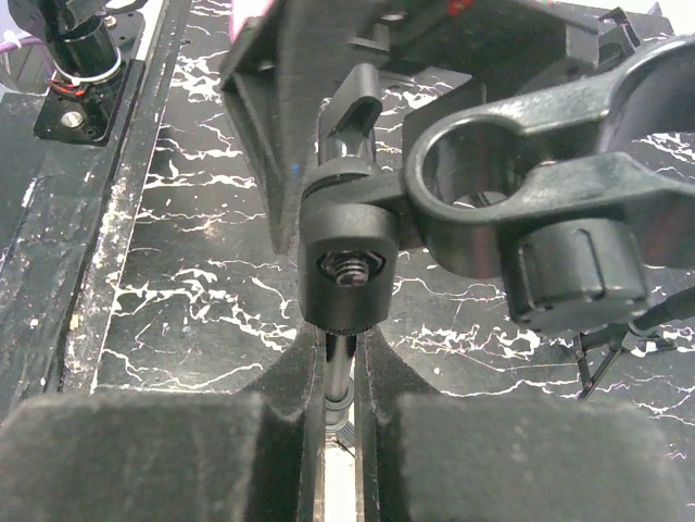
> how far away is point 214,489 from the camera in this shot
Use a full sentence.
From the look of it, point 214,489 is 1.2 in from the camera.
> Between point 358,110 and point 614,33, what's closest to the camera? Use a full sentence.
For point 358,110 versus point 614,33, closer to the camera is point 358,110.
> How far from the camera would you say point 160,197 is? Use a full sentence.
The camera sees point 160,197 at a depth of 16.5 in.
